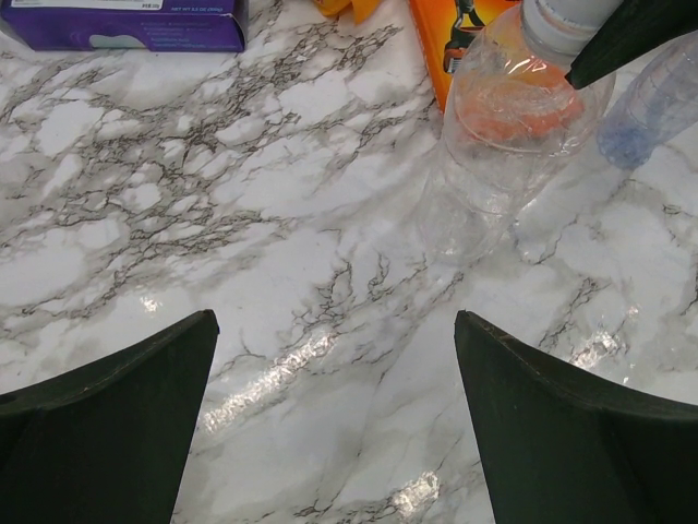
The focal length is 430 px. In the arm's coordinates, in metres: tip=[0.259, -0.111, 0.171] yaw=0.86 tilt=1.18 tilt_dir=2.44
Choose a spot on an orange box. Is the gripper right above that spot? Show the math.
Orange box: pixel (449, 24)
Going straight down, the gripper lands at: (348, 360)
Offset right in the picture ≈ 0.083 m
Offset up in the picture ≈ 0.264 m
Picture right, in the arm's axes = (cos(yaw), sin(yaw)) = (cos(0.86), sin(0.86)) = (0.652, 0.758)
Picture up, in the arm's axes = (-sin(yaw), cos(yaw)) = (-0.758, 0.652)
Move = offset right × picture right + offset up × picture up = 0.083 × (0.652, 0.758) + 0.264 × (-0.758, 0.652) = (-0.146, 0.235) m
Target = tip + move = (0.259, -0.111) + (-0.146, 0.235) = (0.113, 0.124) m
Length of the move = √((-0.146)² + 0.235²) = 0.277 m
Lined up (within 0.02 m)? 0.277 ≥ 0.02, so no
